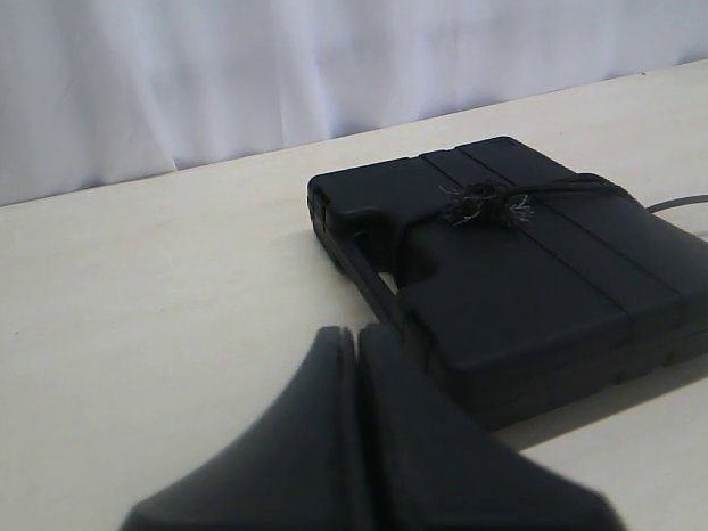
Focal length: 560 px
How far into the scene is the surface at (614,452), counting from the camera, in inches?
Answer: 12.4 in
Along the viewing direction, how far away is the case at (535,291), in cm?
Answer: 33.7 cm
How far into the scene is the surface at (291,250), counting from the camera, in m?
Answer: 0.501 m
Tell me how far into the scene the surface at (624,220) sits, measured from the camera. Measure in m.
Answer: 0.395 m
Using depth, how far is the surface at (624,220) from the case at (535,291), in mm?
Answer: 110 mm
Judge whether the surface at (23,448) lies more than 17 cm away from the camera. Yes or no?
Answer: yes
